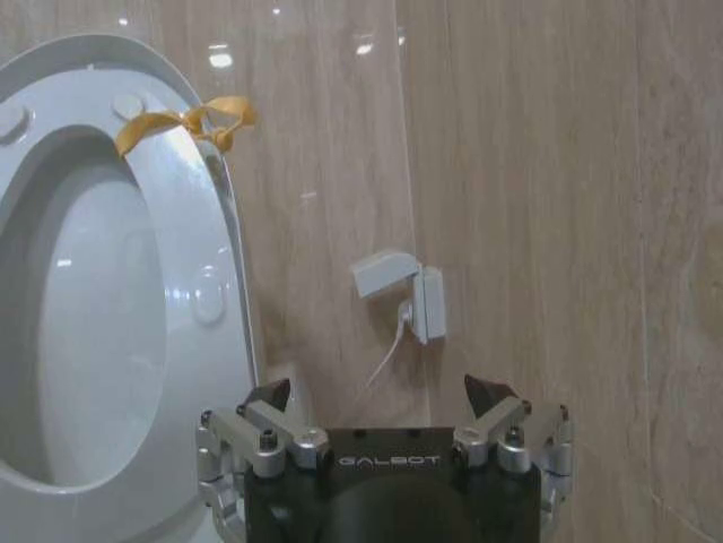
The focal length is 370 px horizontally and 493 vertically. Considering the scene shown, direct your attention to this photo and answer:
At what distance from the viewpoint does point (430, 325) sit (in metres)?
0.66

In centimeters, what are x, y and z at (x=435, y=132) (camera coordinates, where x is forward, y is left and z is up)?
(62.4, -11.6, 18.2)

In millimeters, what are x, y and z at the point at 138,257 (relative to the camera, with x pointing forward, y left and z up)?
(457, 288, 17)

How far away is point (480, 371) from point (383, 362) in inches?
11.59

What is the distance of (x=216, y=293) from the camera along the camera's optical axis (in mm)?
395

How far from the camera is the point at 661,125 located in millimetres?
232

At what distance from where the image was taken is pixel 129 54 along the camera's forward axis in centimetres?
48.2

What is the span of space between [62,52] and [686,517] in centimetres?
73.4

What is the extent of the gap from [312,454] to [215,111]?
40.0 centimetres

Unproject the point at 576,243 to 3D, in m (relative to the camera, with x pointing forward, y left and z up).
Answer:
(0.316, -0.180, 0.021)

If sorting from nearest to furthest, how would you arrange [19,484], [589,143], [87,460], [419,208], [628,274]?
[628,274] < [589,143] < [19,484] < [87,460] < [419,208]

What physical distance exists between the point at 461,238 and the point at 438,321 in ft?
0.46

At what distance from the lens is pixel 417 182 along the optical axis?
74.8 cm

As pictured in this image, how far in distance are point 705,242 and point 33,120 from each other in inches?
25.28

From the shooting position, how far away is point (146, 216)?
0.46m

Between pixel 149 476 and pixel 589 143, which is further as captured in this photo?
pixel 149 476

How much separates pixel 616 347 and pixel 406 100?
59.7 cm

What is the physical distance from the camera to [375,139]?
79.1 centimetres

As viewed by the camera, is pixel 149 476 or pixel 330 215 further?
pixel 330 215

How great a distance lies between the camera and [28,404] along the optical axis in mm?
431

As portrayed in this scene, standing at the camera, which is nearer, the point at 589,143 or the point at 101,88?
the point at 589,143

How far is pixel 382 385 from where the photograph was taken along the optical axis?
80.4 centimetres

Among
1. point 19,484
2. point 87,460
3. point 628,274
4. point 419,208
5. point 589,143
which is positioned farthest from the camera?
point 419,208
